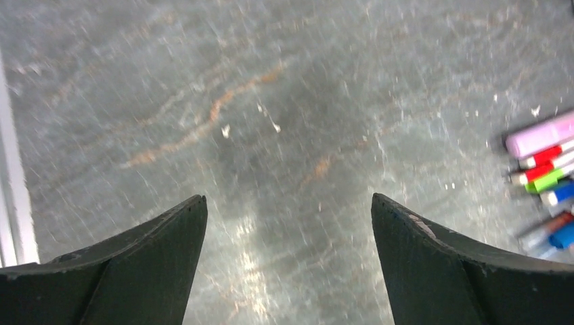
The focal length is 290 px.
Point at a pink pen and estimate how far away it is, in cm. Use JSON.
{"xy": [543, 135], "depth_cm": 28.1}
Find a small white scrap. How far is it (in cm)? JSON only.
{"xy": [226, 128], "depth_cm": 27.3}
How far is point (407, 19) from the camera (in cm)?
28.8
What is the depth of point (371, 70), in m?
0.285
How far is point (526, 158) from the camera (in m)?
0.288
